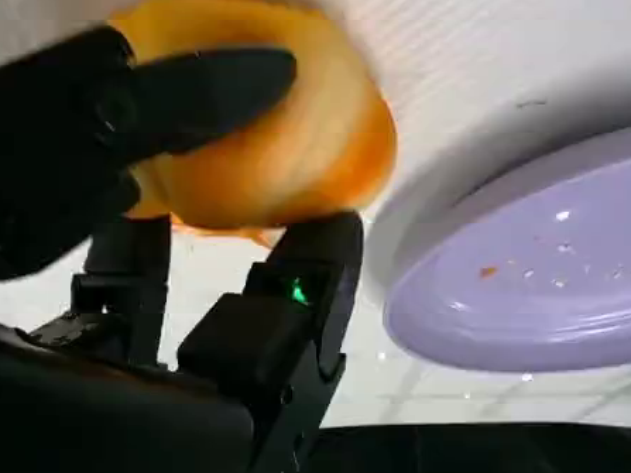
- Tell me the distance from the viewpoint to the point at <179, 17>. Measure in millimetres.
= 118
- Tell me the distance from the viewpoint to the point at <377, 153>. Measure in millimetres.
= 133
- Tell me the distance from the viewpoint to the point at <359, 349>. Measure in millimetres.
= 346
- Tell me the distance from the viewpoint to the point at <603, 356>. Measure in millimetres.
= 294
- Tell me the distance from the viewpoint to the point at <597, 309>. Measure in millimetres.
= 282
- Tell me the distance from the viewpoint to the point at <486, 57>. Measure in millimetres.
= 158
